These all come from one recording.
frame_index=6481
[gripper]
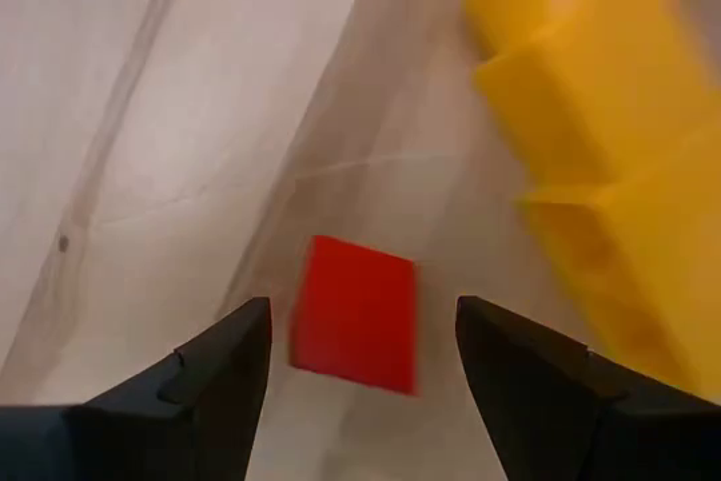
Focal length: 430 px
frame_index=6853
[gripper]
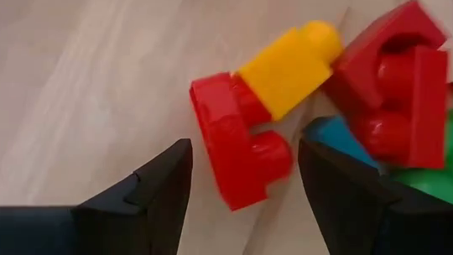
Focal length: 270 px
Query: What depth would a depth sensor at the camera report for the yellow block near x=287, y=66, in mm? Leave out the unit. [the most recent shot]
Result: 133
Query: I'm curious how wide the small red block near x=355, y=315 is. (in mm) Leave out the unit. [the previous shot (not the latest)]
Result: 32
